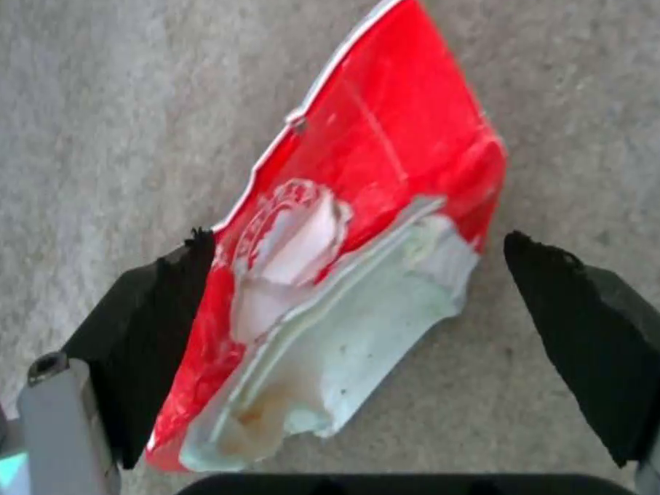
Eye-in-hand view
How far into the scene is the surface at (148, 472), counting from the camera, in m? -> around 0.165 m
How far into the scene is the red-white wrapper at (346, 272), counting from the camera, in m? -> around 0.115 m
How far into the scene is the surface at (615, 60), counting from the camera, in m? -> around 0.127 m
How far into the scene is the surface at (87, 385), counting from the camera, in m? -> around 0.068 m
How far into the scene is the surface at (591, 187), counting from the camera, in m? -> around 0.128 m
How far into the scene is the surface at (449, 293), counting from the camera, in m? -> around 0.126 m
